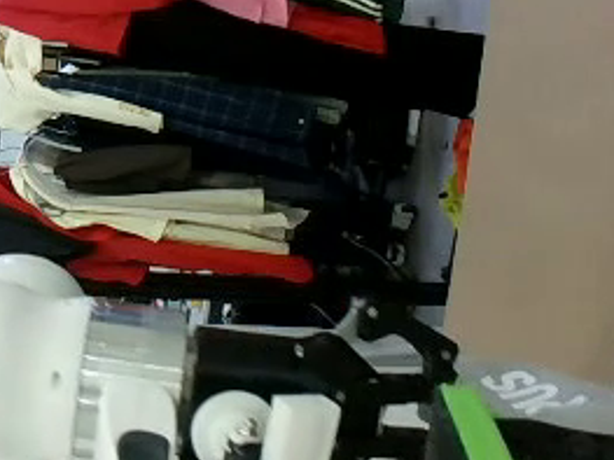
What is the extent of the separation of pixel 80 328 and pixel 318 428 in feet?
0.424

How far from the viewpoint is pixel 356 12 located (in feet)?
6.228

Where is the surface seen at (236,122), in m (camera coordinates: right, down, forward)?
(-0.154, -0.238, 1.873)

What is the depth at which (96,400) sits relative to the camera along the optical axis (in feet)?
1.240

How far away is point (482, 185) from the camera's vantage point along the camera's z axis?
0.975m

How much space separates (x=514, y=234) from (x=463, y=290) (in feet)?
0.415

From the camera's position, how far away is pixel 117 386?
0.374 m

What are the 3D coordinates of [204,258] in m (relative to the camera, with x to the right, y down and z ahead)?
(-0.244, 0.068, 2.023)

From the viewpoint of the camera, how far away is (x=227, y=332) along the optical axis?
1.362 ft

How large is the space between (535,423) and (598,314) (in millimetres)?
394

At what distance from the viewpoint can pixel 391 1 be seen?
195.2 centimetres

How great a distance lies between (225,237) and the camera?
2020 millimetres

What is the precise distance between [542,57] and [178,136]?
1181mm

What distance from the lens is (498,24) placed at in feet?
3.118

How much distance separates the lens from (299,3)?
185.2 centimetres

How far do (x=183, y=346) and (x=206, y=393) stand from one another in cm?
2.8

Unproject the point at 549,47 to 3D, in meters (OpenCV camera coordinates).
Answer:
(0.255, -0.184, 0.844)
